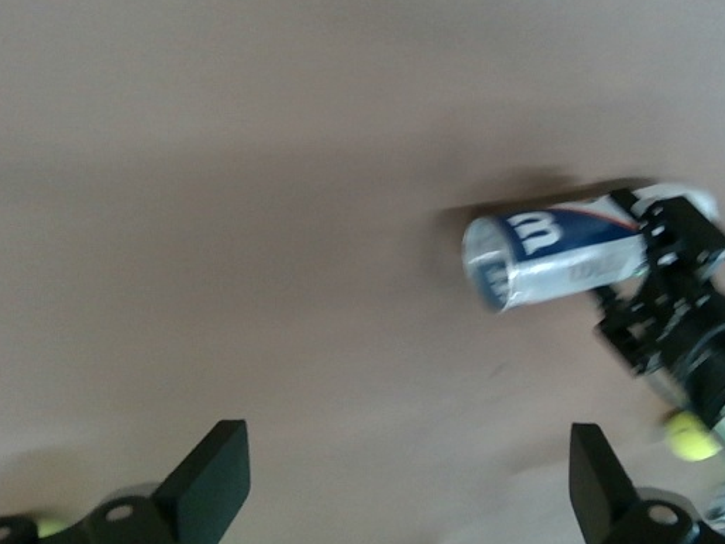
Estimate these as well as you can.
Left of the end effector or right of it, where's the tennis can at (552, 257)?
Right.

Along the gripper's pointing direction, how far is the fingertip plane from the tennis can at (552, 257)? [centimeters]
22.4 cm.

